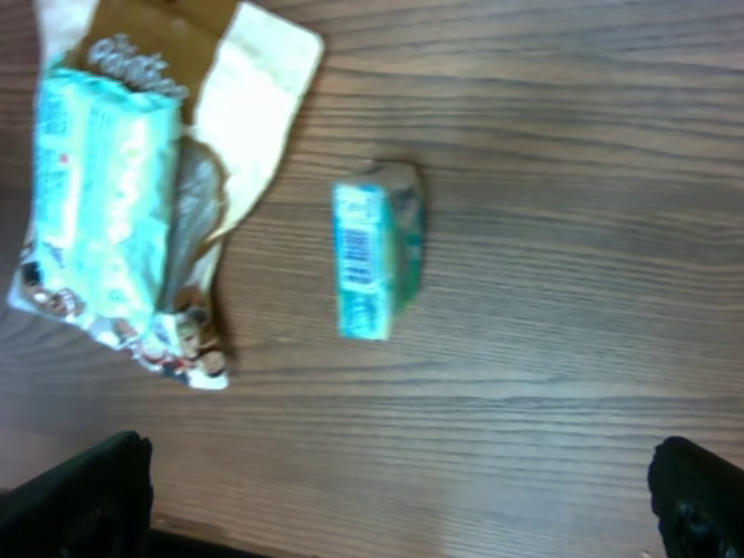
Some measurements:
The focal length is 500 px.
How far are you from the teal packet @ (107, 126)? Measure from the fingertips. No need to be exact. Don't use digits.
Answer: Twenty-one centimetres
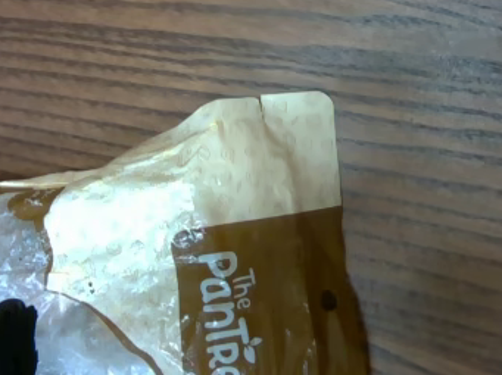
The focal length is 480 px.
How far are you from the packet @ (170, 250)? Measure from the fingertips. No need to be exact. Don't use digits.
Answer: Eight centimetres
